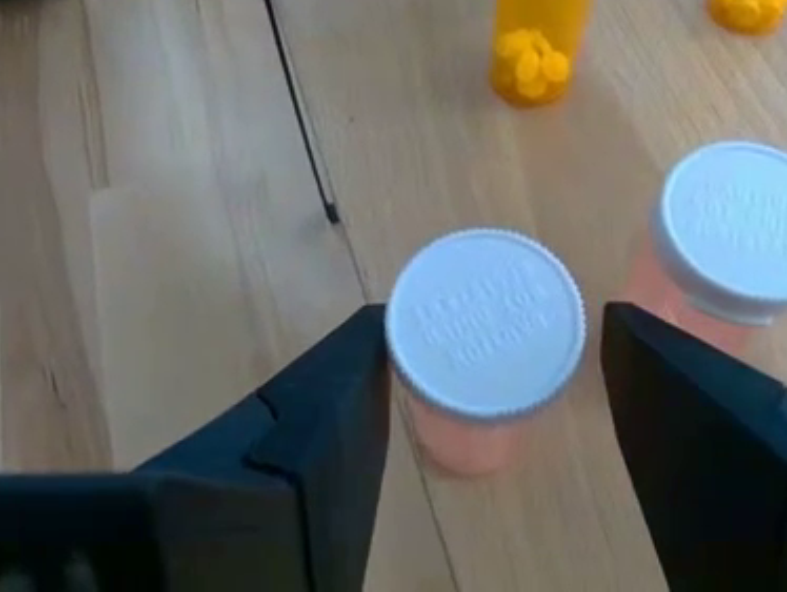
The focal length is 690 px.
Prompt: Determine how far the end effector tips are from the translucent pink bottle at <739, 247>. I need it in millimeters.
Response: 37

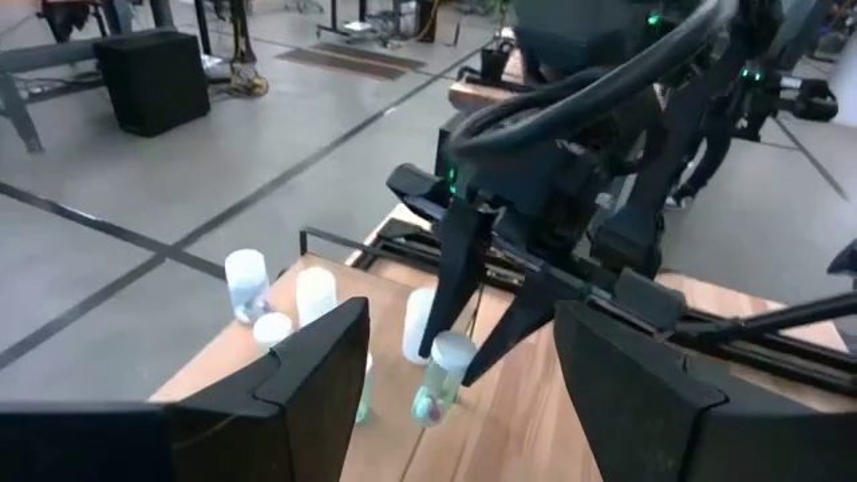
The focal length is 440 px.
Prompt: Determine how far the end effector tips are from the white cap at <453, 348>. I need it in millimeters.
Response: 139

